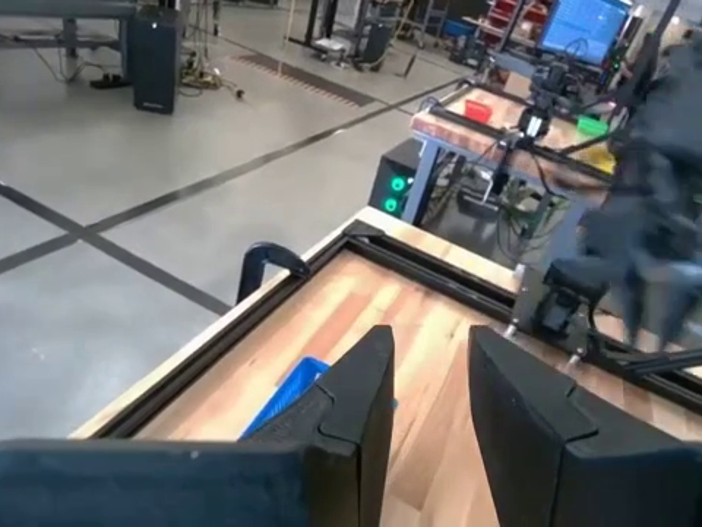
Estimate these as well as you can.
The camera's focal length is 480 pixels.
[INFO] sensor-to-pixel (291,38) distance: 6.10 m.
[INFO] Euclidean pixel (291,38)–pixel (224,174): 3.93 m.
[INFO] nearer to lens (pixel (300,25) / pixel (84,34)): Pixel (84,34).
[INFO] pixel (142,274) z distance from camera: 2.00 m.
[INFO] pixel (224,174) z-depth: 2.92 m.
[INFO] depth reading for pixel (225,57): 5.05 m.
[INFO] pixel (451,38) camera distance: 5.60 m.
[INFO] 3D distance between pixel (451,38) and pixel (142,274): 4.97 m.
